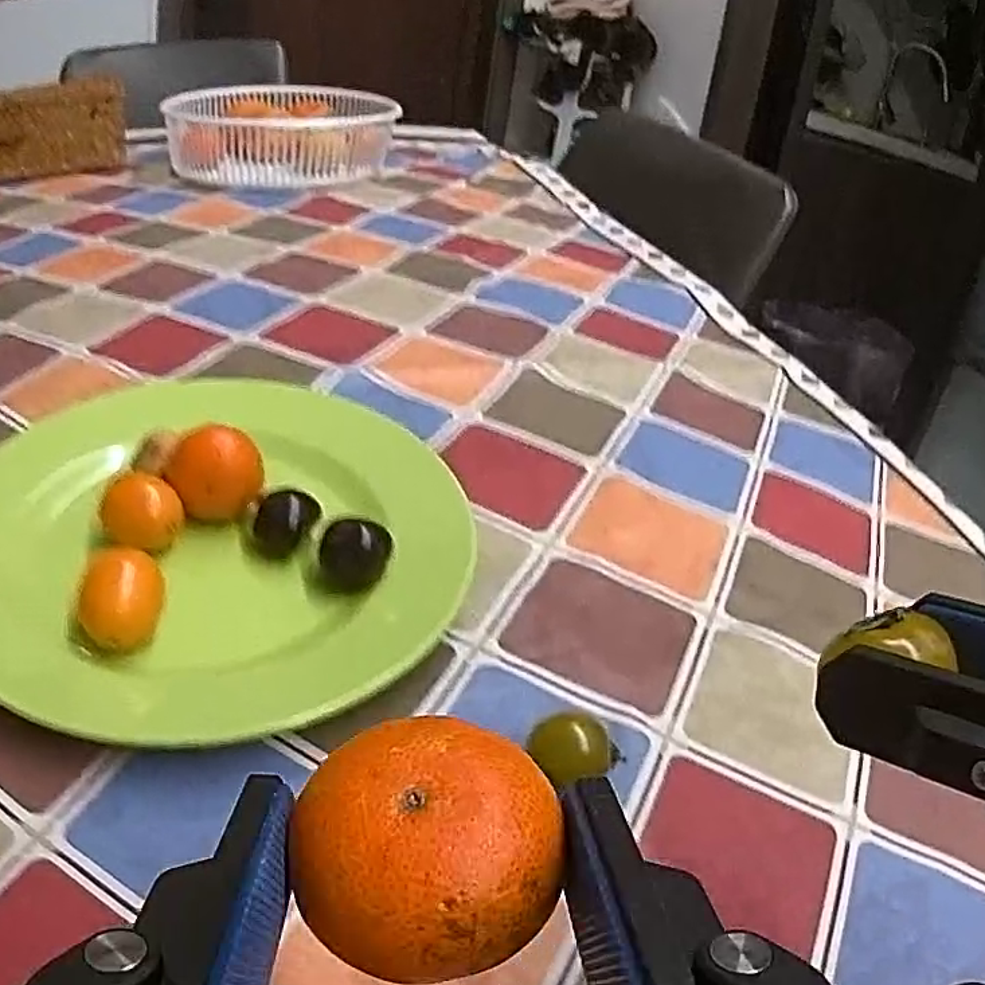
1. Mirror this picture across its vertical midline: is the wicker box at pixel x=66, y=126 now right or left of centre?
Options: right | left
right
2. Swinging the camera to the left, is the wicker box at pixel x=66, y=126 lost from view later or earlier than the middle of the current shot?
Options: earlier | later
later
